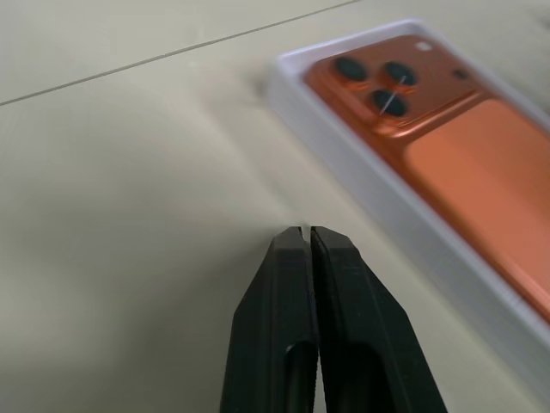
> Find the real distance, not the image one, between the point at 257,22 and the point at 188,203. Use inches. Number only.
4.1
> How far is the point at 188,203 from me, looking through this camera? Use inches. Number only.
4.0
> Which has the larger depth value, the point at 257,22 or the point at 316,218?
point at 257,22
> Which object lies further away from the lens, the point at 519,111 or the point at 326,234?
point at 519,111
> How far off is the point at 455,296 from whoever took this picture? Use inches. Number only.
4.0
